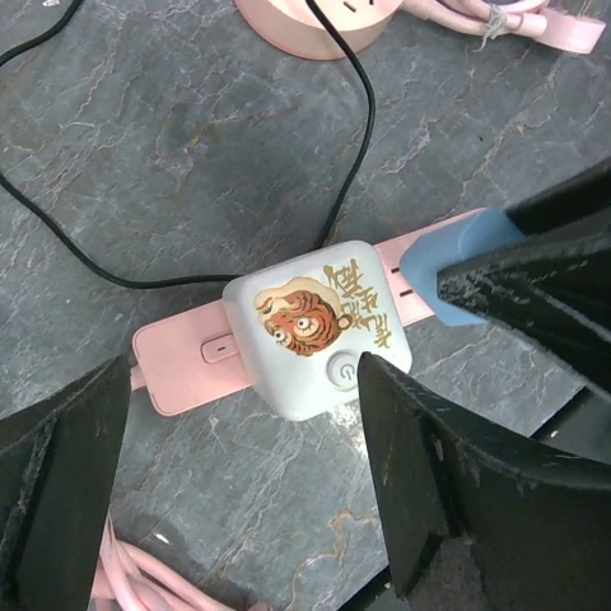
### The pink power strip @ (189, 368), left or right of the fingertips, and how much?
0.026 metres to the left.

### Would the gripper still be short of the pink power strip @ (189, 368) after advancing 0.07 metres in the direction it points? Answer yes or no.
No.

